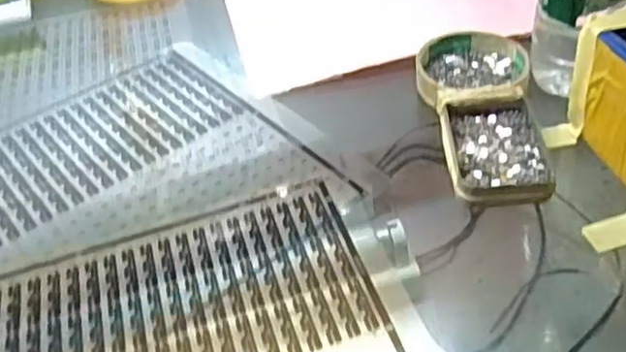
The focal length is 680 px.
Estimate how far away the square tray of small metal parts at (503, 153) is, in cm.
44.6
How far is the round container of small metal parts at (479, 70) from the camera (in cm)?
51.4
